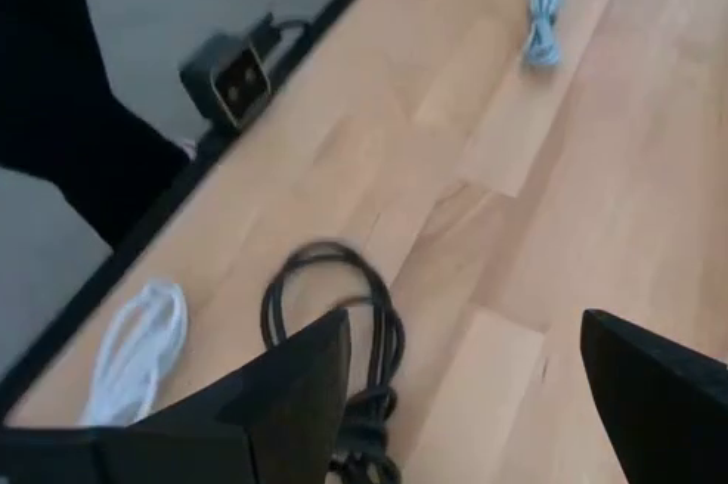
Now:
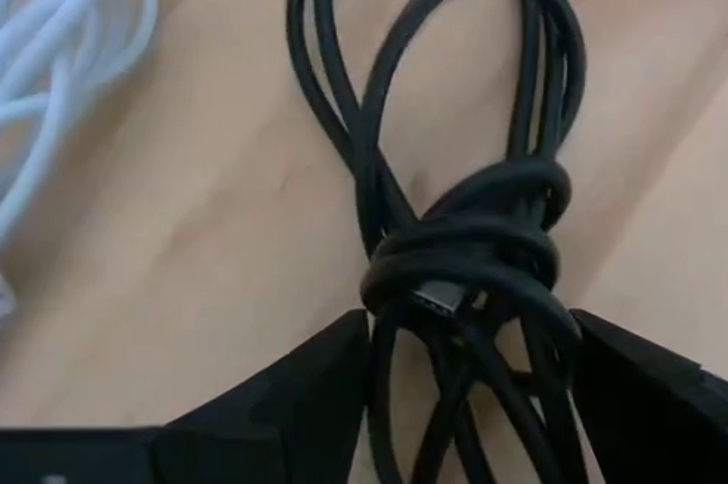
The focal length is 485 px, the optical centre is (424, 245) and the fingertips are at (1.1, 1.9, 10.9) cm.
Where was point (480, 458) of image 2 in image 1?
out of view
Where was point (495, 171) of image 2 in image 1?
[363, 394]
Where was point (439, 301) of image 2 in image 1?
[341, 458]
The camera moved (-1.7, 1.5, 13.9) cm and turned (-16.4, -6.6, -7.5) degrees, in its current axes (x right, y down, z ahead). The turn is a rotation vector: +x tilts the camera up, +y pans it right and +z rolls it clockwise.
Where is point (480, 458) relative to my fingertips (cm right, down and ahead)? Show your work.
Same point in image 1: out of view, so can't triangulate
Depth ≈ 10.4 cm
Right of the camera = (x − centre x) × depth / focal length = (480 − 424) × 10.4 / 485 = 1.2 cm
Down from the camera = (y − centre y) × depth / focal length = (458 − 245) × 10.4 / 485 = 4.6 cm
From the fingertips = (right, down, depth) − fingertips = (1.2, 4.6, 10.4) − (1.1, 1.9, 10.9) = (0.1, 2.7, -0.5) cm
Would the fingertips close on that exact spot? no
